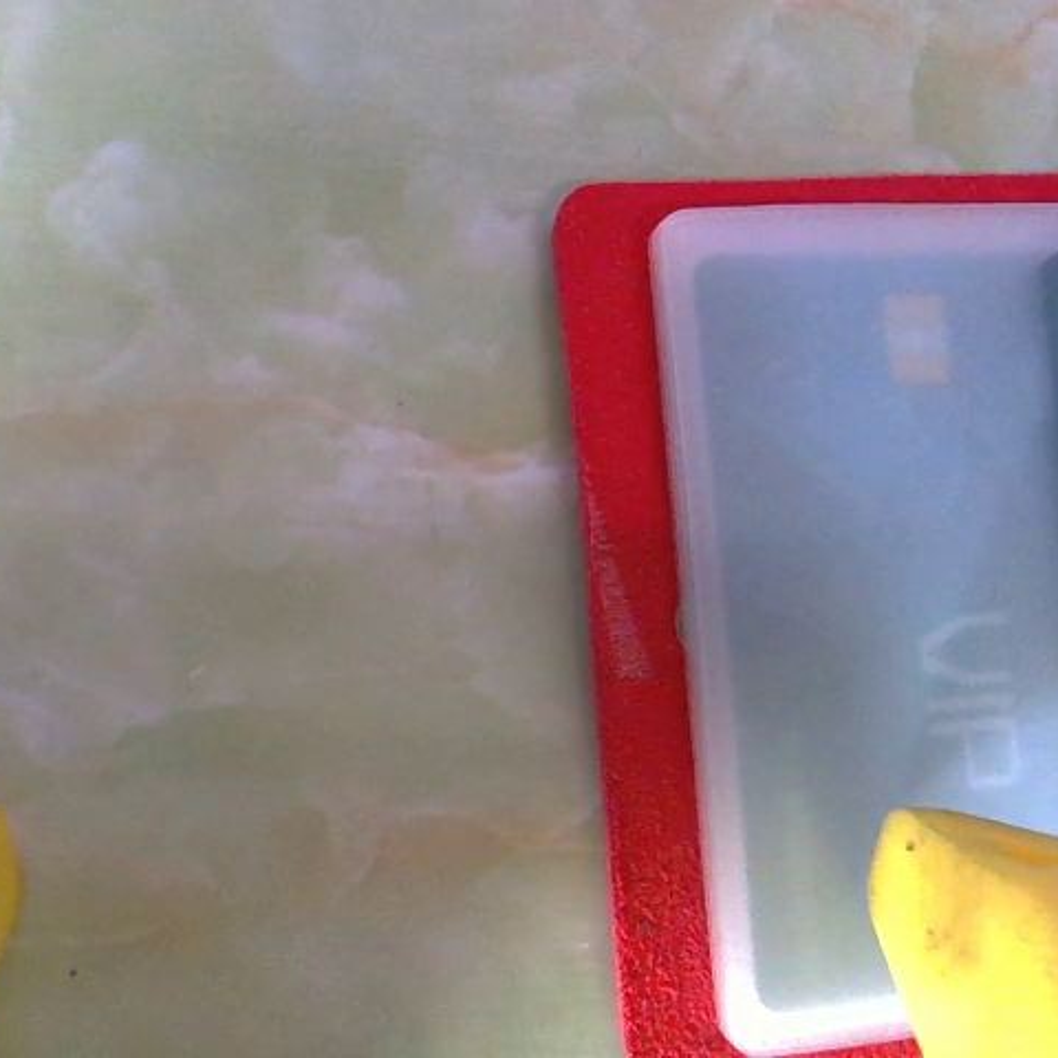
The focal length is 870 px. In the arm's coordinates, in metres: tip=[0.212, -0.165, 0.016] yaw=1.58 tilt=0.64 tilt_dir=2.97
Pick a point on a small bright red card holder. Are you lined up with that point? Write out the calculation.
Small bright red card holder: at (624, 662)
Spot straight below the gripper: (433, 790)
Error right in the image ≈ 0.022 m
Error up in the image ≈ 0.015 m
Image right, in the arm's axes = (cos(yaw), sin(yaw)) = (cos(1.58), sin(1.58)) = (-0.009, 1.000)
Image up, in the arm's axes = (-sin(yaw), cos(yaw)) = (-1.000, -0.009)
Move = error right × image right + error up × image up = 0.022 × (-0.009, 1.000) + 0.015 × (-1.000, -0.009) = (-0.015, 0.022) m
Target = tip + move = (0.212, -0.165) + (-0.015, 0.022) = (0.197, -0.143) m
Distance to move = √((-0.015)² + 0.022²) = 0.027 m
Lined up (within 0.02 m)? 0.027 ≥ 0.02, so no
